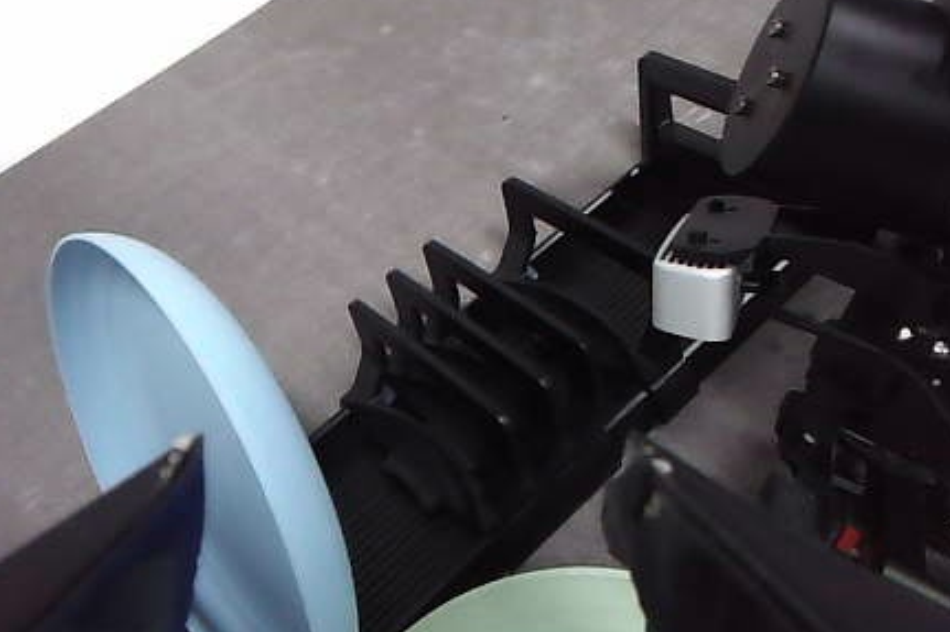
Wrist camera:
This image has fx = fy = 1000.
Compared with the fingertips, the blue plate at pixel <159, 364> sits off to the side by 10.3cm to the left.
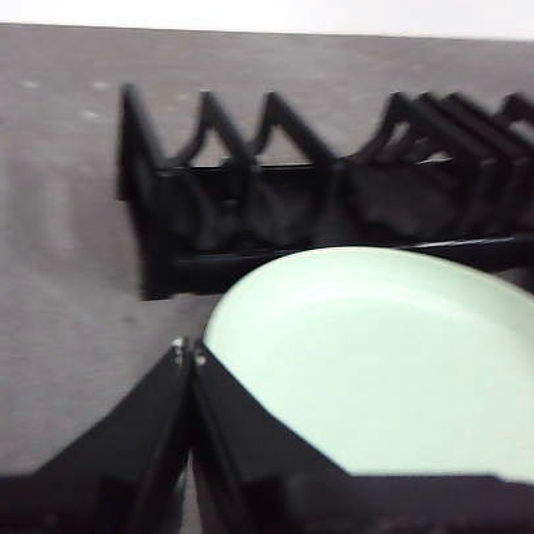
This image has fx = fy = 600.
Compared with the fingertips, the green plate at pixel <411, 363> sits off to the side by 11.3cm to the right.
